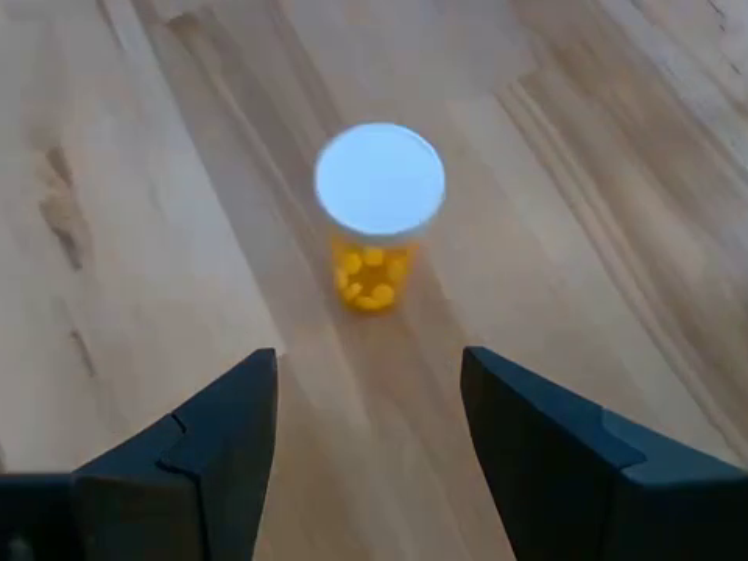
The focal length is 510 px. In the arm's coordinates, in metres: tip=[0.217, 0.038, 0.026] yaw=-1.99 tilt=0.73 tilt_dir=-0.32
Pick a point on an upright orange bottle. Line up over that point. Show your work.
Upright orange bottle: at (377, 218)
Spot straight below the gripper: (378, 396)
Error right in the image ≈ 0.000 m
Error up in the image ≈ 0.025 m
Image right, in the arm's axes = (cos(yaw), sin(yaw)) = (cos(-1.99), sin(-1.99)) = (-0.407, -0.913)
Image up, in the arm's axes = (-sin(yaw), cos(yaw)) = (0.913, -0.407)
Move = error right * image right + error up * image up = 0.000 * (-0.407, -0.913) + 0.025 * (0.913, -0.407) = (0.023, -0.010) m
Goal = tip + move = (0.217, 0.038) + (0.023, -0.010) = (0.240, 0.028) m
Length of the move = sqrt(0.023^2 + (-0.010)^2) = 0.025 m
Lined up already (within 0.02 m)? 0.025 >= 0.02, so no
